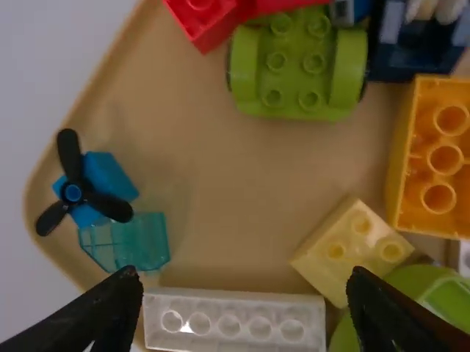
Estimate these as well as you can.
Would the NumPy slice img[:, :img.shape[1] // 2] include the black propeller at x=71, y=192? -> Yes.
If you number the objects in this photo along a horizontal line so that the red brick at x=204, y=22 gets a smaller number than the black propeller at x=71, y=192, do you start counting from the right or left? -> Right.
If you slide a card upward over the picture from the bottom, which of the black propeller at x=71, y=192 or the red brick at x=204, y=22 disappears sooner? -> The black propeller.
